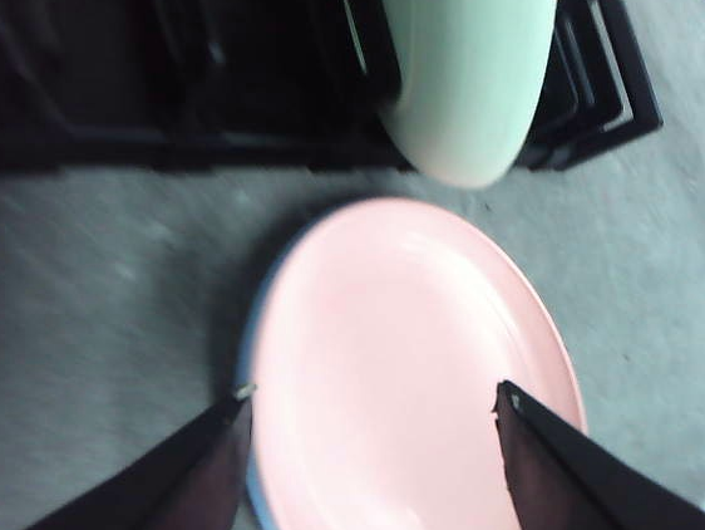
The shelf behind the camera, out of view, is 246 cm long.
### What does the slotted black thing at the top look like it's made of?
It looks like it's made of plastic.

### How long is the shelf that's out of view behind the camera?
The shelf is 246 cm long.

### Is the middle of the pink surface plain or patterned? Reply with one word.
Plain

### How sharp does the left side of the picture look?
Blurry and out of focus

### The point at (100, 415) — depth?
210 mm.

